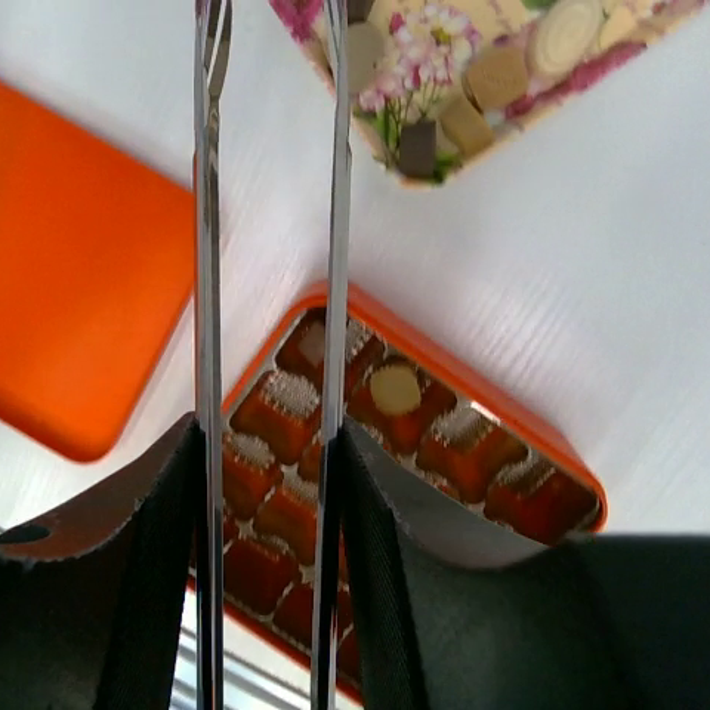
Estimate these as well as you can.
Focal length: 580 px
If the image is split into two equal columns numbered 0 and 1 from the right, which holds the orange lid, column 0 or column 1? column 1
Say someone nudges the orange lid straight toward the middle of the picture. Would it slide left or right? right
